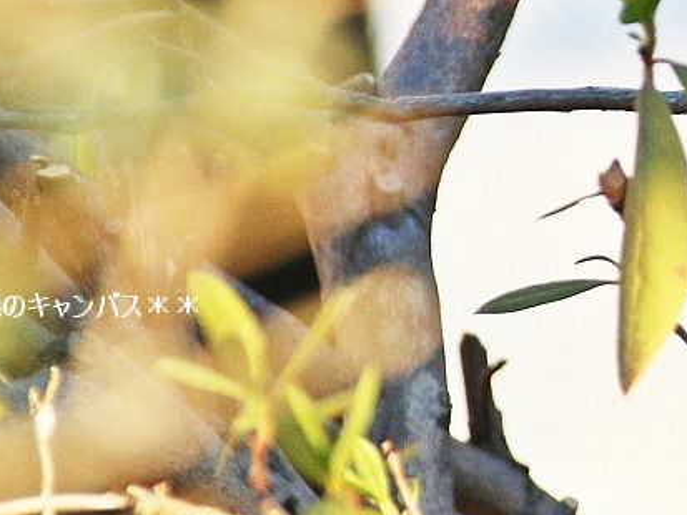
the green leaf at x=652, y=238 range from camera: 0.554m
